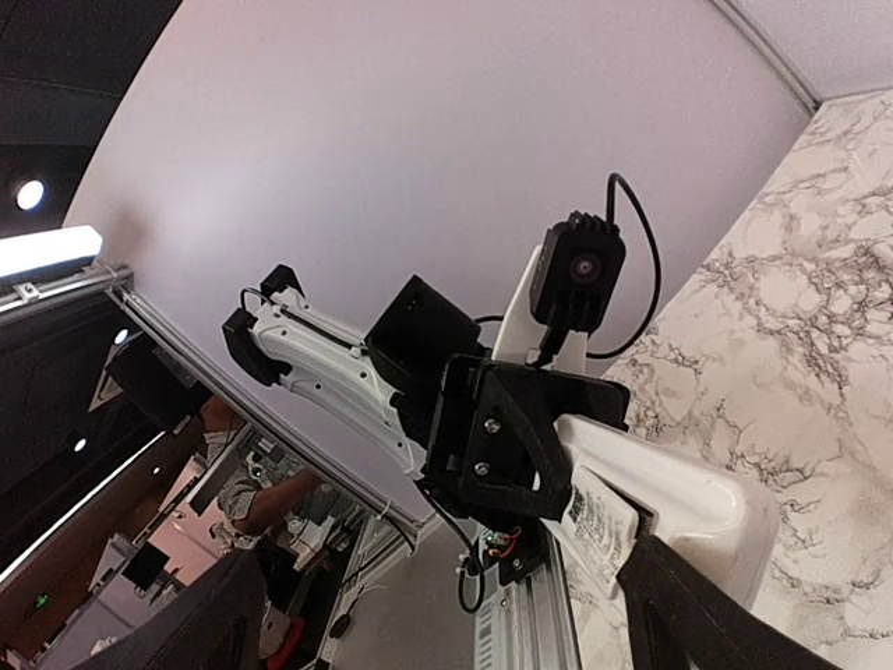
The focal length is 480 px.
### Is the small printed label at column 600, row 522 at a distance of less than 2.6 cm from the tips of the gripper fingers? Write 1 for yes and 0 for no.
0

